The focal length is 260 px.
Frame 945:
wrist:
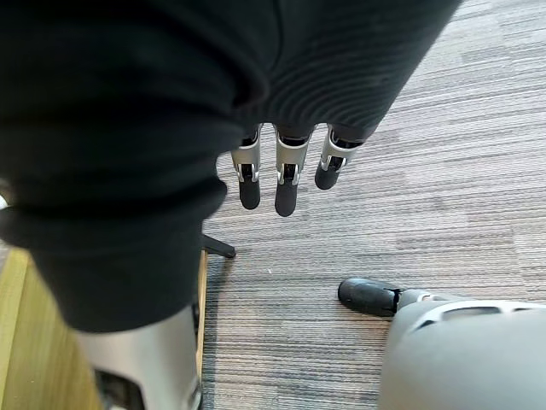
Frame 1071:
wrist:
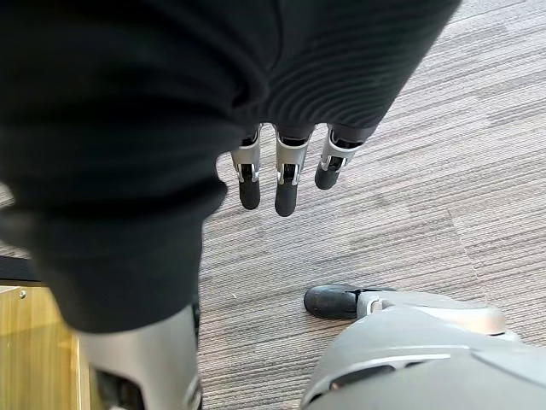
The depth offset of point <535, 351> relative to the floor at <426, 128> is -424 millimetres.
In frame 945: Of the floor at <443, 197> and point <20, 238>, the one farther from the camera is the floor at <443, 197>.
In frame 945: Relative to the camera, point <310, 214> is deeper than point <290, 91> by 513 millimetres.
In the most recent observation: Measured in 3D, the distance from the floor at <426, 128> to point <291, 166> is 532 millimetres.
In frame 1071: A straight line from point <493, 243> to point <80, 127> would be 620 millimetres long.
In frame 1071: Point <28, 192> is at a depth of 43 millimetres.
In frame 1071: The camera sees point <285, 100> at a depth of 71 millimetres.
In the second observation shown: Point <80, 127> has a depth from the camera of 39 millimetres.
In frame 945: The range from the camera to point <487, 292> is 454 millimetres.
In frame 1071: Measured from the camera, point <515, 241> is 460 millimetres away.
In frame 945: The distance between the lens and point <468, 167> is 510 millimetres.
